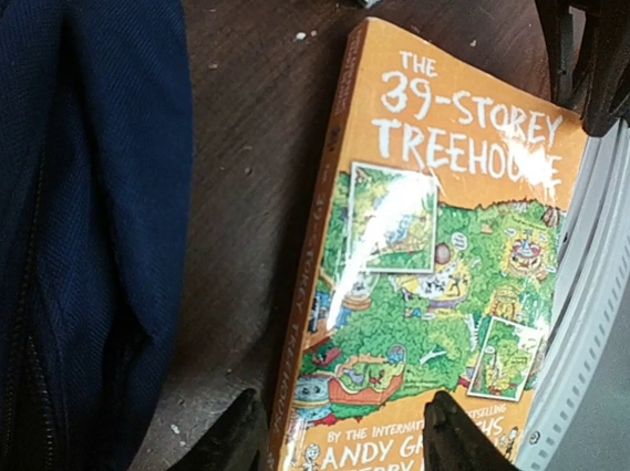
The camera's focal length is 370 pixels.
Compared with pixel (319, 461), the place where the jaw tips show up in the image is higher.
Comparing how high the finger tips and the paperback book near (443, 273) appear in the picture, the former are lower.
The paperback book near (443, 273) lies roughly 0.071 metres from the fingertips.
